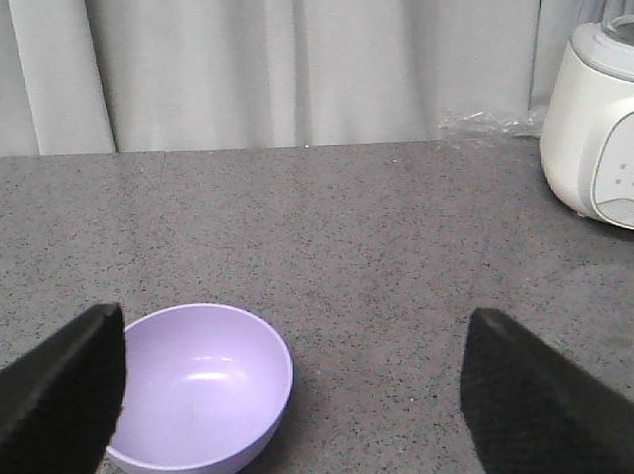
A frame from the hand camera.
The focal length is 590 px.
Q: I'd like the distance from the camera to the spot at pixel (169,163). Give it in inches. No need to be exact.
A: About 29 inches
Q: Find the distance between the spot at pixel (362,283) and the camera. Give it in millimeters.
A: About 551 millimeters
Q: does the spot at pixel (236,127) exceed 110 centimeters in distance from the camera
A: No
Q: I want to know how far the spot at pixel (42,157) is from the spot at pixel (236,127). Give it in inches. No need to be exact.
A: About 10 inches
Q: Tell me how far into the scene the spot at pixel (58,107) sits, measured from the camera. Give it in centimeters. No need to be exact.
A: About 71 centimeters
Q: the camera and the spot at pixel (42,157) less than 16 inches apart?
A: No
